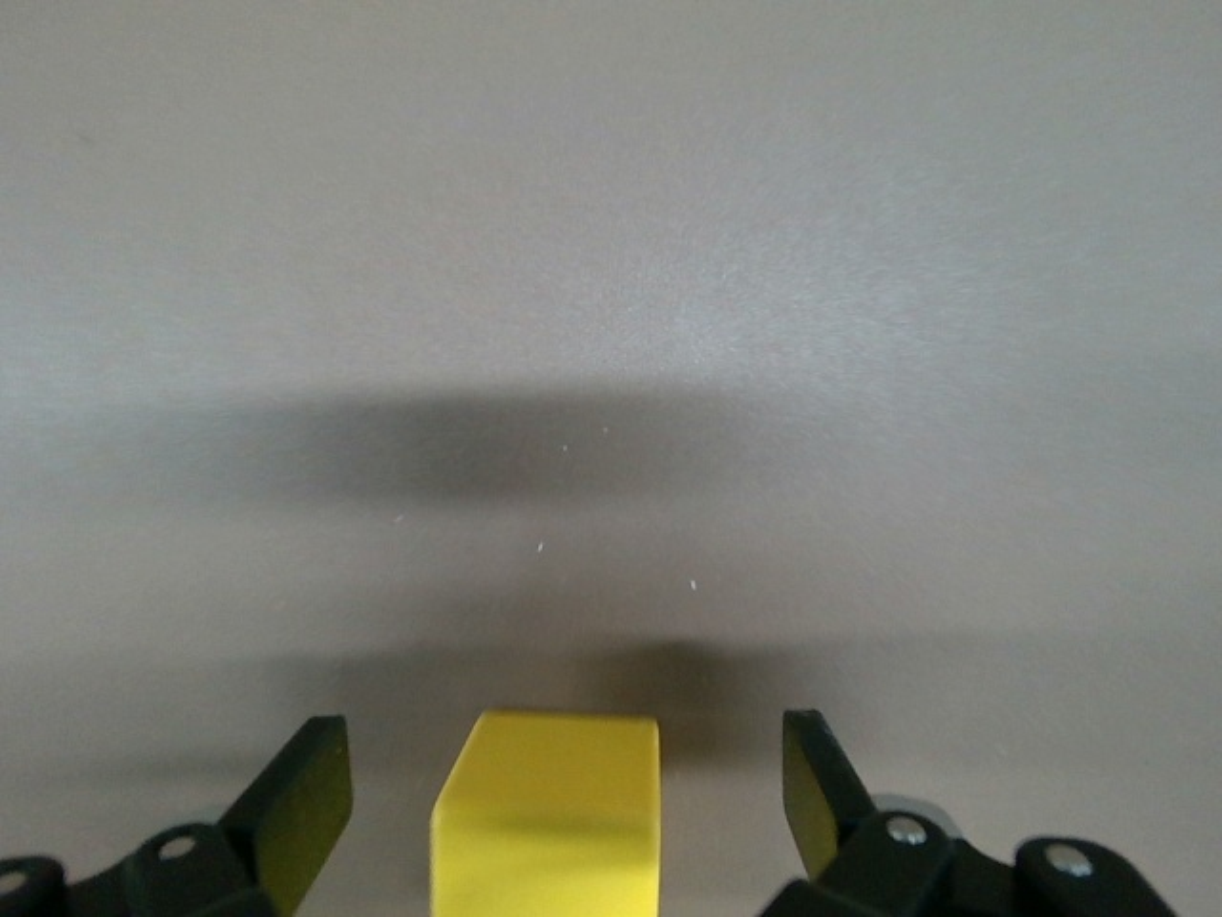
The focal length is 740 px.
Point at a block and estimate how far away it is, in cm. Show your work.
Location: (548, 803)
Endpoints: (434, 813), (659, 813)
Size in the image = 659 - 434 = 225 px
Physical size: about 4.9 cm
Depth = focal length * physical size / size in the image = 740 * 4.9 / 225 = 16.1 cm
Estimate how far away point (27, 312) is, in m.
0.199
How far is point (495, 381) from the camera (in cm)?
19.4
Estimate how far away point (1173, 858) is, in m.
0.194
